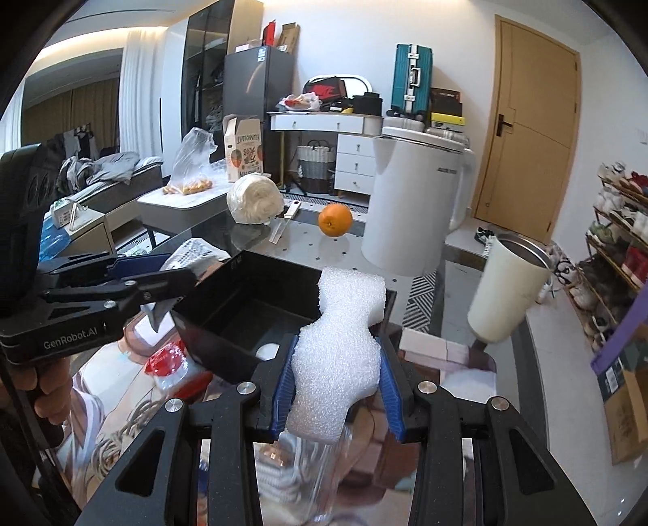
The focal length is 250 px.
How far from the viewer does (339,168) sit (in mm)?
1883

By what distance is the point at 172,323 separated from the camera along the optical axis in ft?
0.847

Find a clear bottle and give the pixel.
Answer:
(324, 478)

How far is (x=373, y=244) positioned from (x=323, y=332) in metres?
0.309

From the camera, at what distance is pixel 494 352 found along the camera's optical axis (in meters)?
0.263

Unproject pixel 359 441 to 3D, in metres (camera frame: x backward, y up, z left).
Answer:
(-0.177, -0.136, -0.020)

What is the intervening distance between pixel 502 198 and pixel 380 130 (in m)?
1.285

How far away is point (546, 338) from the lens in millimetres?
858

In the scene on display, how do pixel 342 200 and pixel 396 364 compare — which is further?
pixel 342 200

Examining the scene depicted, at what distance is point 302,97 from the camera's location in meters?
1.687

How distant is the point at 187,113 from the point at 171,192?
6.565ft

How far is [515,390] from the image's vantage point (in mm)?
214

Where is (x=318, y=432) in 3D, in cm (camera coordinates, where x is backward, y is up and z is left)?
(-9.2, -6.5, 0.7)

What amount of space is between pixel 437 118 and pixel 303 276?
1.847 meters

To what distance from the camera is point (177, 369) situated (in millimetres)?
188

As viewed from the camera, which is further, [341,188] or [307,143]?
[307,143]

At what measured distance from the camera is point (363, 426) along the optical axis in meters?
0.190

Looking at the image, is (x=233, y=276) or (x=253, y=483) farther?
(x=233, y=276)
